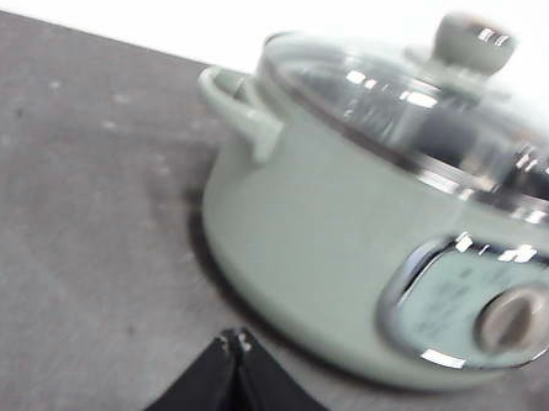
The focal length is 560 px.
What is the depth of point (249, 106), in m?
0.321
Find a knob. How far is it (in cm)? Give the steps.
Location: (474, 45)
Edges: (437, 32), (510, 56)
Size in pixels = √((510 - 437)² + (56 - 32)²) = 77 px
True size ≈ 4.4 cm
Distance = focal length · true size / size in pixels = 560 · 4.4 / 77 = 32.0 cm
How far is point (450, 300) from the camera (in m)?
0.275
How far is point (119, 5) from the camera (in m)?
0.717
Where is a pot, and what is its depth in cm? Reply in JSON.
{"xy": [400, 215], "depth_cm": 26.8}
